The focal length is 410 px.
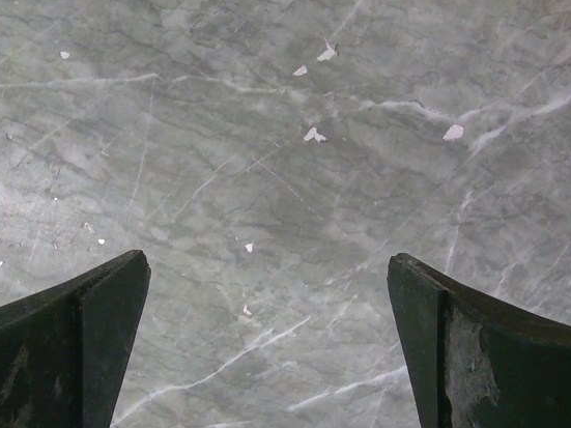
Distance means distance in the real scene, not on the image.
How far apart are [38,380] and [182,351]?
0.153 metres

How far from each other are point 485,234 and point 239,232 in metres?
0.133

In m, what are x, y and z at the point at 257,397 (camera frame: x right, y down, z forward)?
(-0.016, 0.105, 0.233)

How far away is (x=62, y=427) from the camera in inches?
3.52

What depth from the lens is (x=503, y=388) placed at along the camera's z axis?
0.252ft

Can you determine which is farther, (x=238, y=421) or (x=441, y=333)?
(x=238, y=421)

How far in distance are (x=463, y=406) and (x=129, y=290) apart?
0.099 m

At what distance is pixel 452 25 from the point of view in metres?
0.203

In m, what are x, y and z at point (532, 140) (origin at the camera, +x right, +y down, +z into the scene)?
(0.131, -0.039, 0.214)

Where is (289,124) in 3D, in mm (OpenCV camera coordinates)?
(2, -46, 209)

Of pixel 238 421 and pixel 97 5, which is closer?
pixel 97 5

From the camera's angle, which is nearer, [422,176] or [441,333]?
[441,333]

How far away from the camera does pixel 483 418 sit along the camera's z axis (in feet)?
0.275

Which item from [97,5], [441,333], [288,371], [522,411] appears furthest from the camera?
[288,371]

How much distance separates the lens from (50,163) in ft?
0.683

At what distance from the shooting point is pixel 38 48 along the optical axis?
0.199 metres

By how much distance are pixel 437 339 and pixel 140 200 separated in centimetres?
16.2

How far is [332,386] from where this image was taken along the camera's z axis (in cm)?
23.3

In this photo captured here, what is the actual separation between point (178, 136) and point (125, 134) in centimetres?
2.7

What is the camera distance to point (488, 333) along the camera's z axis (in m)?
0.082

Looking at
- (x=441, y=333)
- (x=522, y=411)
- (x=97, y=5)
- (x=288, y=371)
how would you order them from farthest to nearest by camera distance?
(x=288, y=371)
(x=97, y=5)
(x=441, y=333)
(x=522, y=411)

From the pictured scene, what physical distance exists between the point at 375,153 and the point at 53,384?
6.82 inches

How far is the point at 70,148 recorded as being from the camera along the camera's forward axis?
207 mm
